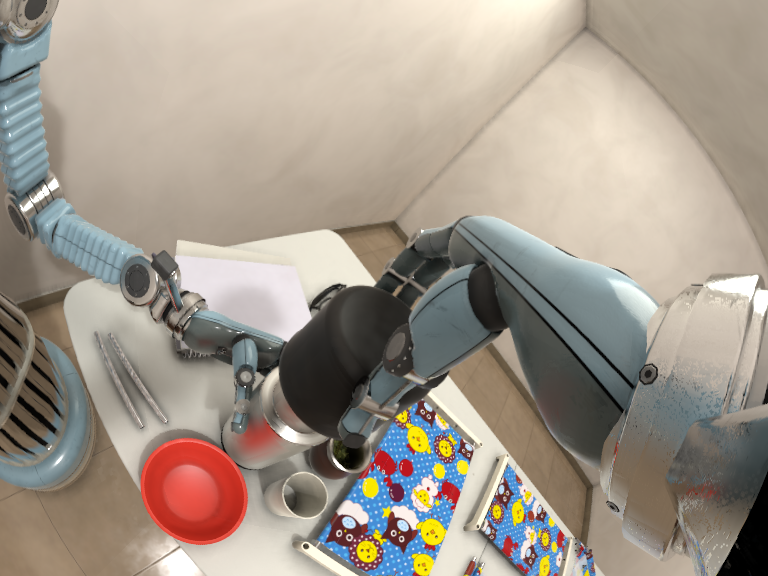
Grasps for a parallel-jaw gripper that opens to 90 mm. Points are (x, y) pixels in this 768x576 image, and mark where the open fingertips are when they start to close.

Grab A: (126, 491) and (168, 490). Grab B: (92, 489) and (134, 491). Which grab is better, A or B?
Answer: A

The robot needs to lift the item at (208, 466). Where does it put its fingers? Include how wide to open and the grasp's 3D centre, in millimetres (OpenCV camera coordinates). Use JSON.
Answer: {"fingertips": [[126, 484], [168, 484]], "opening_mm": 60, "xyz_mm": [-300, 249, 269]}

